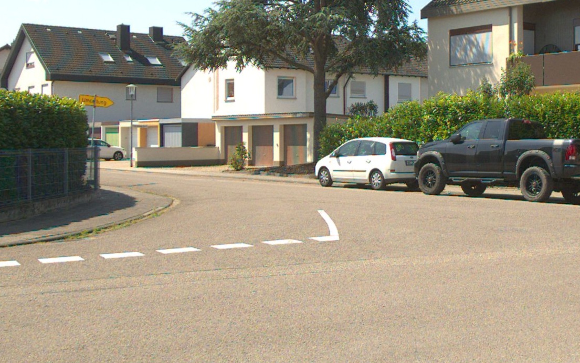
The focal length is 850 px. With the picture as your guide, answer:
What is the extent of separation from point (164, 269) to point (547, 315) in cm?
468

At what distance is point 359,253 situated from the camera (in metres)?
10.6

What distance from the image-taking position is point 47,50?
71.9m

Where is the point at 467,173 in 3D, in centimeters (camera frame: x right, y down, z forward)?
(478, -19, 2255)

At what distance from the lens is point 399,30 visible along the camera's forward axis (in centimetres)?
3616

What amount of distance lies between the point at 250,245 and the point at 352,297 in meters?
4.41

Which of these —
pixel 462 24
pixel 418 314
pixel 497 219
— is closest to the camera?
pixel 418 314

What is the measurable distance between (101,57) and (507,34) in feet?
157

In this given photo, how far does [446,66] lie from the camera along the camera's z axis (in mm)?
36157

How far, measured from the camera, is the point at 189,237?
1348 centimetres

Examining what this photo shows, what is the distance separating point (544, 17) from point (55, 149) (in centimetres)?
2142

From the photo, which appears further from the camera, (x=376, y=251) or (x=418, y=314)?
(x=376, y=251)

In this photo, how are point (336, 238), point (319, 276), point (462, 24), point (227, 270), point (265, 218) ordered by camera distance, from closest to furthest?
point (319, 276), point (227, 270), point (336, 238), point (265, 218), point (462, 24)

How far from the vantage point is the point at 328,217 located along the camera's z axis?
1605 cm

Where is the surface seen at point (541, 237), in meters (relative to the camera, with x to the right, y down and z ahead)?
(3.66, 0.78, 12.10)

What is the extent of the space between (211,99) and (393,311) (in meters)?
55.6

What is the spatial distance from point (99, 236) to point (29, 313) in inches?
303

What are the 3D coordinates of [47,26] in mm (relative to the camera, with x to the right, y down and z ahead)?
(-20737, -12730, 75034)

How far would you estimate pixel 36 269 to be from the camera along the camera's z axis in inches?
404

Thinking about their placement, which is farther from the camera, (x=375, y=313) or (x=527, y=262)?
(x=527, y=262)

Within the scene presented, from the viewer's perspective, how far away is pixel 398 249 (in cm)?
1103

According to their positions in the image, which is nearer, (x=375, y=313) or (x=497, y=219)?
(x=375, y=313)

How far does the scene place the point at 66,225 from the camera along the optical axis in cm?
1642
